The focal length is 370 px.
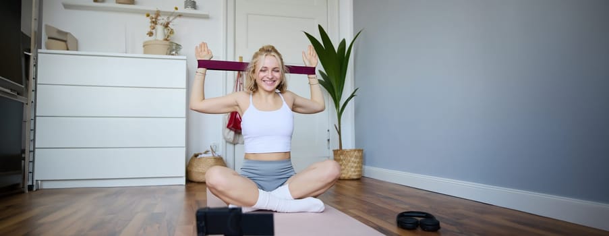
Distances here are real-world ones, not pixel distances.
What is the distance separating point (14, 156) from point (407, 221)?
274 centimetres

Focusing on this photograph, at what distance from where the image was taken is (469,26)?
2.30 metres

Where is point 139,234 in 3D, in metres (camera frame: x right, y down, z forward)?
(-0.63, 0.45, 1.40)

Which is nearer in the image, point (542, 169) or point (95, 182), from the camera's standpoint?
point (542, 169)

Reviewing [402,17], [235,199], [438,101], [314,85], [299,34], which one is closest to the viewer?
[235,199]

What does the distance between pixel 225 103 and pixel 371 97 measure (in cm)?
202

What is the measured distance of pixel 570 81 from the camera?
170 centimetres

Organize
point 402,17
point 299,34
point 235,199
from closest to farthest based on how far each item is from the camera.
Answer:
point 235,199 < point 402,17 < point 299,34

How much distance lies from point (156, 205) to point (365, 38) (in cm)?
248

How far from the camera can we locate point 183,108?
10.5 ft

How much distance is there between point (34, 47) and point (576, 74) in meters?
3.61

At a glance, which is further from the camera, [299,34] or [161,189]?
[299,34]

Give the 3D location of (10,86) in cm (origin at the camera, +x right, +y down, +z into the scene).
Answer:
(-205, -22, 256)

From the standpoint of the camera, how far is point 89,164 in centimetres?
298

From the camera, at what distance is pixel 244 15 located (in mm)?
3912

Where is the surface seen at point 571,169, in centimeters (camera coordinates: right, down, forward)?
(122, 24, 168)

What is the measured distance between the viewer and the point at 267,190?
1.74 m

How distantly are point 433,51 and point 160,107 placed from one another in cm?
226

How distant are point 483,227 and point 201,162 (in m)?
2.50

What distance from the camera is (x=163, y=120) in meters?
3.17

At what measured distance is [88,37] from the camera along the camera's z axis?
352 centimetres

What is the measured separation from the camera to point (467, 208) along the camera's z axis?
77.5 inches
